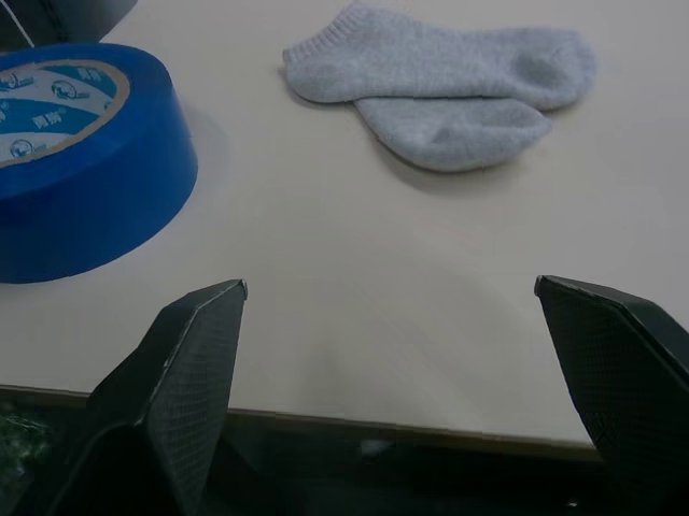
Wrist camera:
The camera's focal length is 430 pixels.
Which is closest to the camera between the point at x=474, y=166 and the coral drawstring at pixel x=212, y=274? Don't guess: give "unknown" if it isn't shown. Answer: unknown
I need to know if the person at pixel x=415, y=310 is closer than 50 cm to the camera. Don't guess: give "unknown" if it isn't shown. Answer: unknown
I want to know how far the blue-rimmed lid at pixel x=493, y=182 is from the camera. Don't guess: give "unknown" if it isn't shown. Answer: unknown
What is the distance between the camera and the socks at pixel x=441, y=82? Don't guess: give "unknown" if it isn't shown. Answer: 25.2 cm
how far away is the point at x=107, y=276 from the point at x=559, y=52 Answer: 29.6 cm
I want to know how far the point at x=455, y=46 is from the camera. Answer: 28.6 cm
